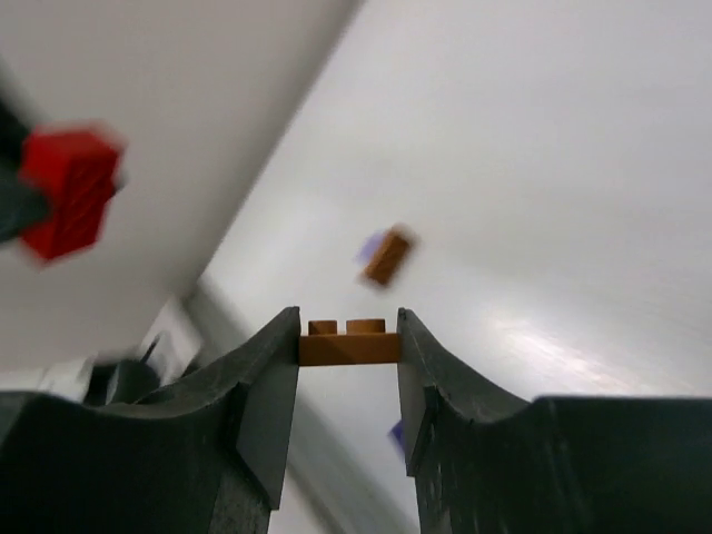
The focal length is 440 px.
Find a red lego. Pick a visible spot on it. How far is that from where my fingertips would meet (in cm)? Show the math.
Where the fingertips would meet: at (348, 320), depth ≈ 14.9 cm
Red lego: at (70, 164), depth ≈ 19.4 cm
Ahead = object depth − fingertip depth = 19.4 − 14.9 = 4.5 cm
Right of the fingertips ≈ -12.6 cm
Down from the fingertips ≈ -6.4 cm
Total distance = √(ahead² + right² + down²) = √(4.5² + (-12.6)² + (-6.4)²) = 14.8 cm
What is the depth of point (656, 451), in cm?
3.2
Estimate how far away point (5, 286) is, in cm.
64.3
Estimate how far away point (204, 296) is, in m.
0.690
